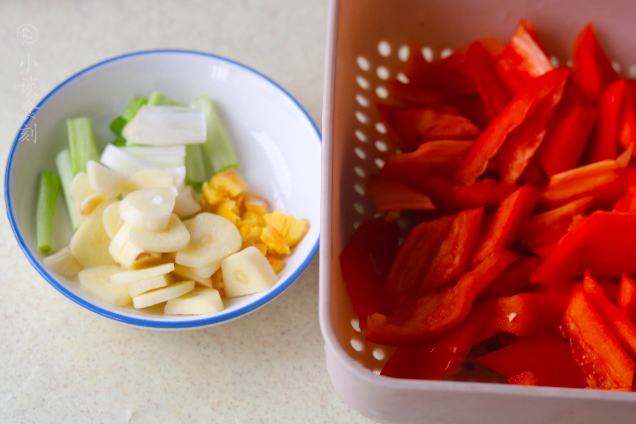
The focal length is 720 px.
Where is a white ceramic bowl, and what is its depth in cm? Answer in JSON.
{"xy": [177, 78], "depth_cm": 32.9}
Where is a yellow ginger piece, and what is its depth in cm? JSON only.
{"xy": [288, 226], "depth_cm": 29.0}
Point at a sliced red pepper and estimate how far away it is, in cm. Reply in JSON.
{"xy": [436, 306], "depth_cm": 24.3}
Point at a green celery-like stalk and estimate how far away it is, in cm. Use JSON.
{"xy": [46, 210], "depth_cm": 28.8}
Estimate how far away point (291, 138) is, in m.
0.318
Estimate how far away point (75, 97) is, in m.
0.313
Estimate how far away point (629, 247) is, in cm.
25.0
